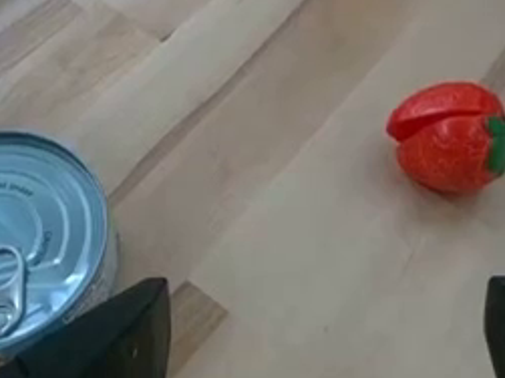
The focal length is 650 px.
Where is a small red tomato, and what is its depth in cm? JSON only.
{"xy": [453, 131], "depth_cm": 25.2}
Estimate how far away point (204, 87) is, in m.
0.302
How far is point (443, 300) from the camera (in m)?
0.258
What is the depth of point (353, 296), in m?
0.257
